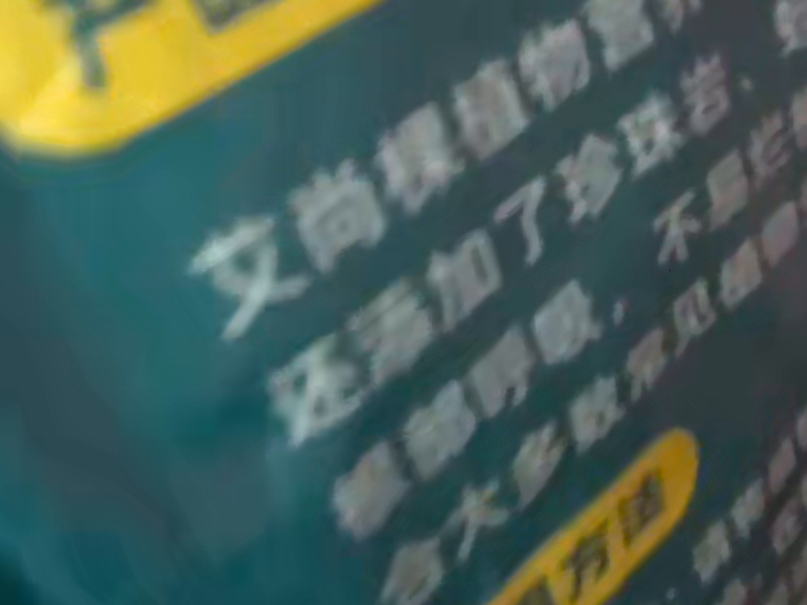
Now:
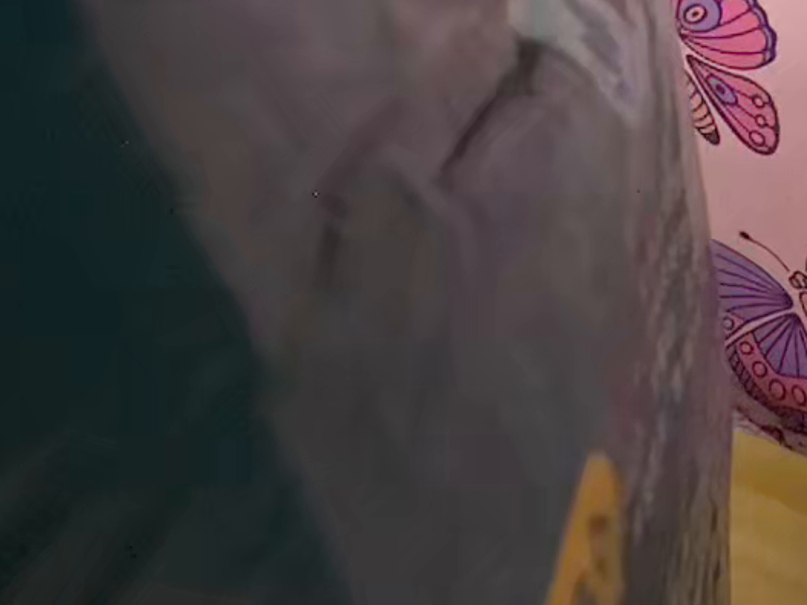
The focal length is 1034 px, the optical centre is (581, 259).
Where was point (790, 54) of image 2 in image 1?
out of view
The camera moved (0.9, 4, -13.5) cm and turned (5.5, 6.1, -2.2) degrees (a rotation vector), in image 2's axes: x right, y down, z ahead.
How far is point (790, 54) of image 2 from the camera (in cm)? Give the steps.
In image 1: out of view, so can't triangulate
Depth ≈ 65.0 cm
